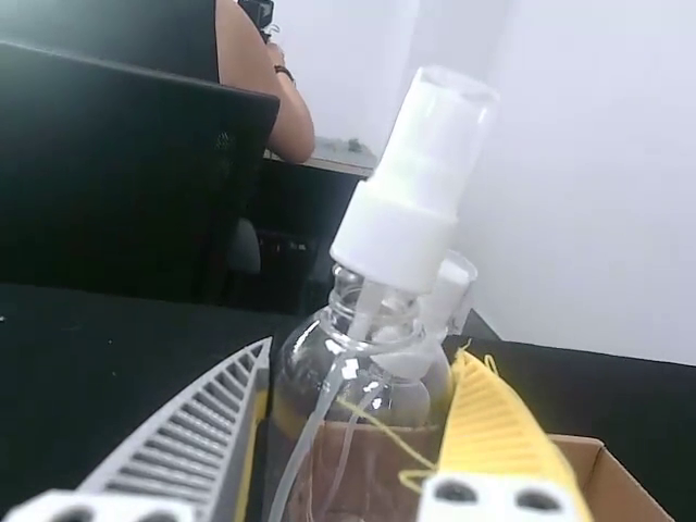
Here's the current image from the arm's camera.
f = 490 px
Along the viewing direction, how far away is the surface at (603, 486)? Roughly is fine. The camera depth at the surface at (603, 486) is 24 centimeters.
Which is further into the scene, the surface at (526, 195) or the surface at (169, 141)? Of the surface at (526, 195) and the surface at (169, 141), the more distant from the viewpoint is the surface at (526, 195).
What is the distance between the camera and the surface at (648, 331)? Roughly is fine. The surface at (648, 331) lies at roughly 90 centimeters from the camera.
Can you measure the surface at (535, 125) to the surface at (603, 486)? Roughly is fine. The estimated distance from the surface at (603, 486) to the surface at (535, 125) is 115 centimeters.
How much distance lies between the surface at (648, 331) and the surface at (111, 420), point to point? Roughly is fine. The estimated distance from the surface at (111, 420) to the surface at (648, 331) is 93 centimeters.
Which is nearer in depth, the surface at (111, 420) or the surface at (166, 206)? Weighing the surface at (111, 420) against the surface at (166, 206) for camera distance, the nearer is the surface at (111, 420).
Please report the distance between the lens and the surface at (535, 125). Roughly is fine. The surface at (535, 125) is at a depth of 124 centimeters.
